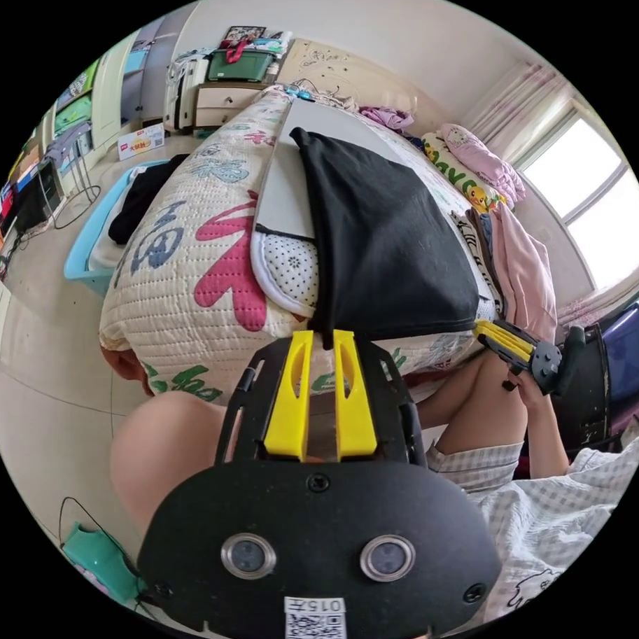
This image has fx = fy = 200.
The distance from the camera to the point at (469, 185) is 99.3 centimetres.
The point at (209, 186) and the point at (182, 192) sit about 3.7 centimetres from each other.
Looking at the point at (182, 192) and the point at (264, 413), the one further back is the point at (182, 192).
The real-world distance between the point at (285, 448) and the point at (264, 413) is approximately 1.7 centimetres.
